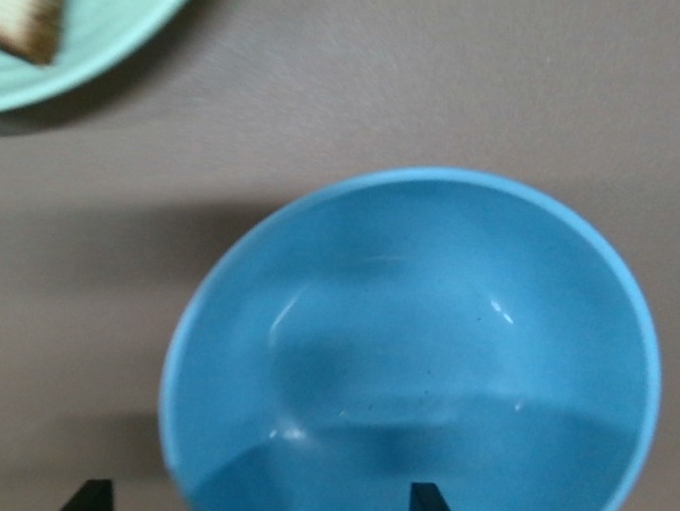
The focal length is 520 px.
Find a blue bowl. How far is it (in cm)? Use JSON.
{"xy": [416, 324], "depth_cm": 17.7}
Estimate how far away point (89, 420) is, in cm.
19.6
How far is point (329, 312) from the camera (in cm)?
17.3
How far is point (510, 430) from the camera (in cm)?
17.5
